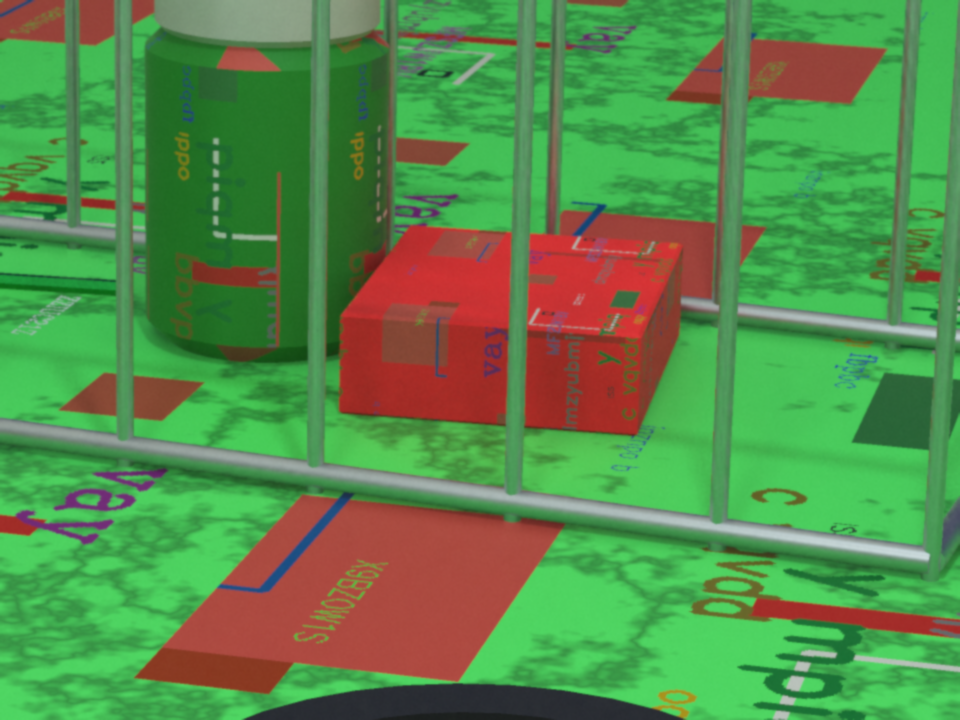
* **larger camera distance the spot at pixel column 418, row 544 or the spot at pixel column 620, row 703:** The spot at pixel column 418, row 544.
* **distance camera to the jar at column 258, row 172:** 0.894 m.
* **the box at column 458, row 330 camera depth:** 0.863 m.
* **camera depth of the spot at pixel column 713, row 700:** 0.701 m.
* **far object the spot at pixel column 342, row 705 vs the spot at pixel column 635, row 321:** The spot at pixel column 635, row 321.
